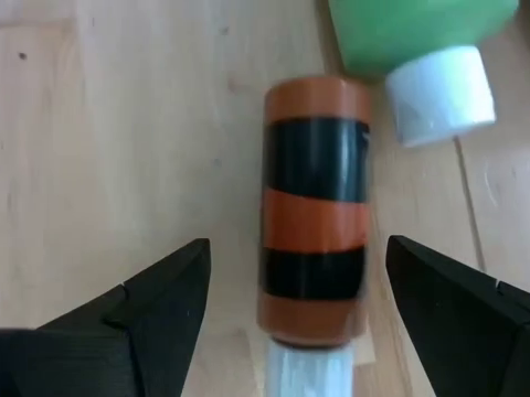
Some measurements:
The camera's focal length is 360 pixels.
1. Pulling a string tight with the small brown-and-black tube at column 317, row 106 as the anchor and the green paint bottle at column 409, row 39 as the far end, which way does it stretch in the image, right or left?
right
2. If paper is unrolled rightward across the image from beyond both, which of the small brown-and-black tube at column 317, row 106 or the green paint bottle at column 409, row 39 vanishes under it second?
the green paint bottle
